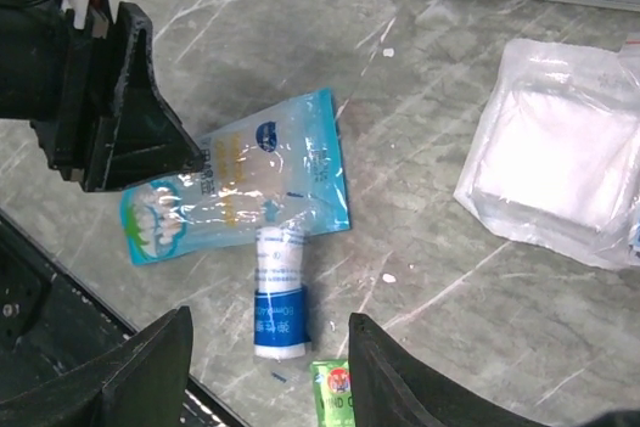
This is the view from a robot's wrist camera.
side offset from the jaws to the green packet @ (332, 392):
3.2 cm to the right
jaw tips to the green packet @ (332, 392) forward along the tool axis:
5.7 cm
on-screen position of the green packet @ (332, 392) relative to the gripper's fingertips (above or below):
below
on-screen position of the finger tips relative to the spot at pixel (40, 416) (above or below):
above
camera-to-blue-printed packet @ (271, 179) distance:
34.7 cm
